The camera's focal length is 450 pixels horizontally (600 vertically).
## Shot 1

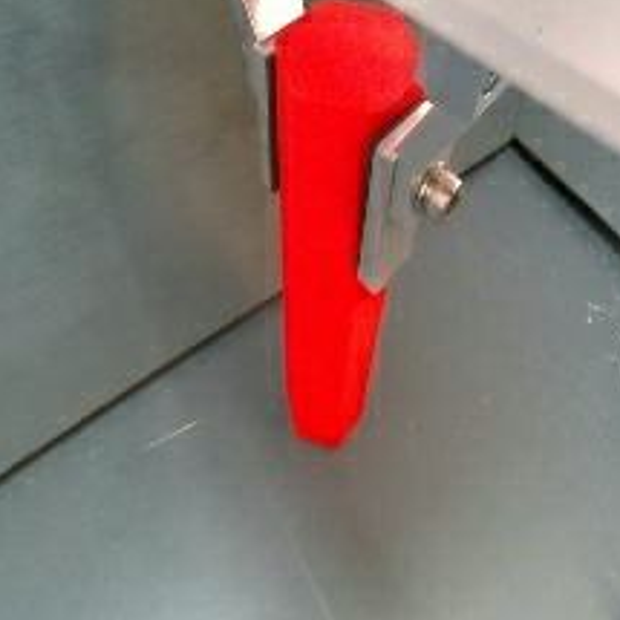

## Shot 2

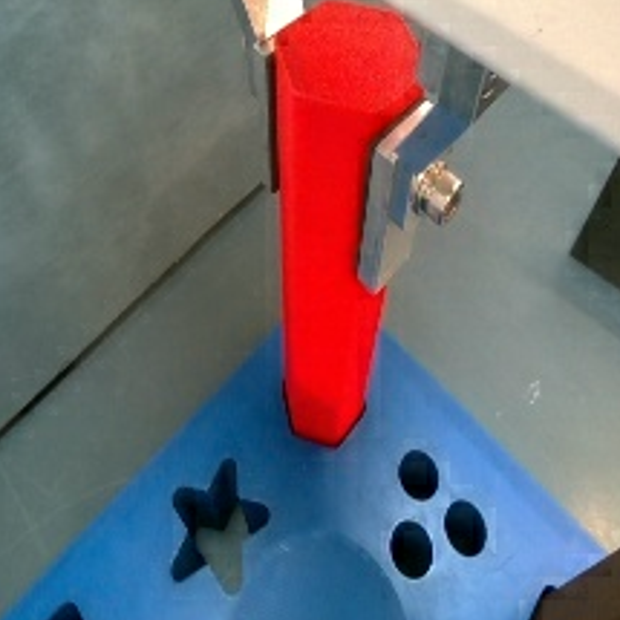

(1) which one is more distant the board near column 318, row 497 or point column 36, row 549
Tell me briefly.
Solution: Point column 36, row 549, by depth.
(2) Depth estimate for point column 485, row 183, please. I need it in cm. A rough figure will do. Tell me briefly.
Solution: Maybe 38 cm.
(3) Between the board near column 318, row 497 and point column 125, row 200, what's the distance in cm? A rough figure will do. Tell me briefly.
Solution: Approximately 21 cm.
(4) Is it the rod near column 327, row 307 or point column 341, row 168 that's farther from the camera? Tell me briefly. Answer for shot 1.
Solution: The rod near column 327, row 307 is deeper.
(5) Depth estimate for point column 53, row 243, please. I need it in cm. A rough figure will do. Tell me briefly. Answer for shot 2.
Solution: I'd estimate 29 cm.
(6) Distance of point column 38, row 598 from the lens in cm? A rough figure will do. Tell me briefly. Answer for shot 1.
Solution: Its depth is about 20 cm.
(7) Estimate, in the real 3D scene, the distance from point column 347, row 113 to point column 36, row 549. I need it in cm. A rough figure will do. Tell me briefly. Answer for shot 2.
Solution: About 25 cm.
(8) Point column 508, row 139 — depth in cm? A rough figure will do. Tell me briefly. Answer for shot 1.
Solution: It's 33 cm away.
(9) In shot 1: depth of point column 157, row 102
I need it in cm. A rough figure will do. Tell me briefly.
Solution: 22 cm from the camera.
